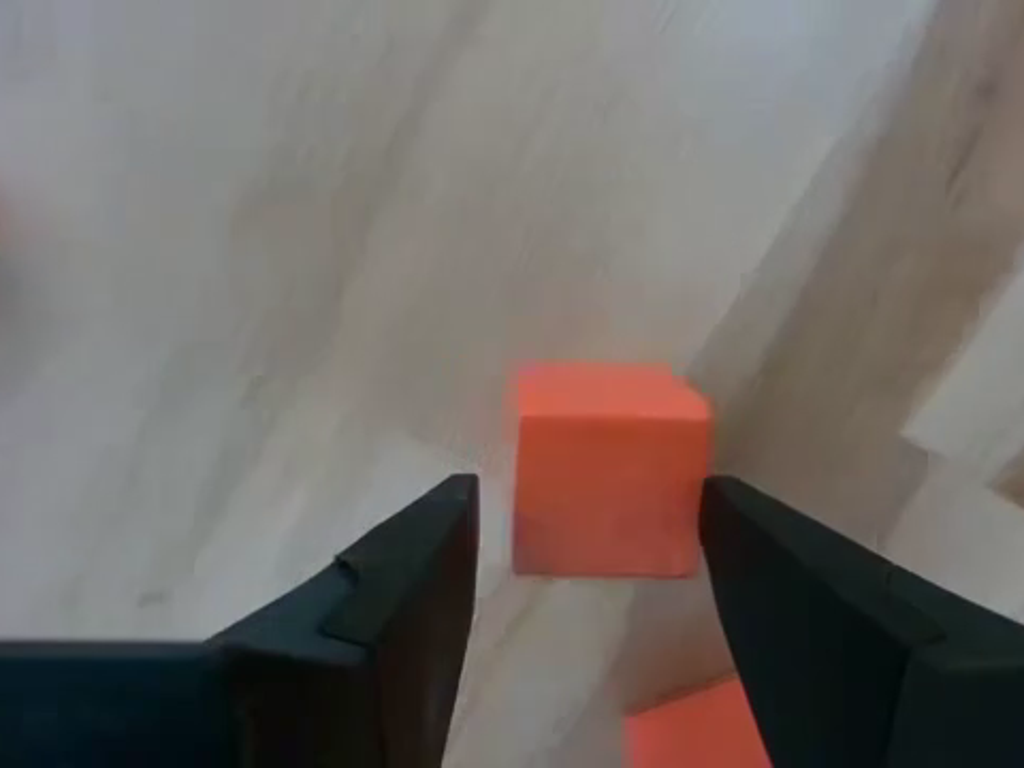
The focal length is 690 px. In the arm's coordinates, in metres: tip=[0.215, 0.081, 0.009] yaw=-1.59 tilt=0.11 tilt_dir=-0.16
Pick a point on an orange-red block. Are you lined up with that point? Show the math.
Orange-red block: pixel (604, 470)
Where the gripper would land: (604, 510)
Error right in the image ~ -0.001 m
Error up in the image ~ 0.009 m
Image right, in the arm's axes = (cos(yaw), sin(yaw)) = (cos(-1.59), sin(-1.59)) = (-0.019, -1.000)
Image up, in the arm's axes = (-sin(yaw), cos(yaw)) = (1.000, -0.019)
Move = error right * image right + error up * image up = -0.001 * (-0.019, -1.000) + 0.009 * (1.000, -0.019) = (0.009, 0.001) m
Target = tip + move = (0.215, 0.081) + (0.009, 0.001) = (0.224, 0.082) m
Length of the move = sqrt(0.009**2 + 0.001**2) = 0.009 m
Lined up (within 0.02 m)? 0.009 < 0.02, so yes
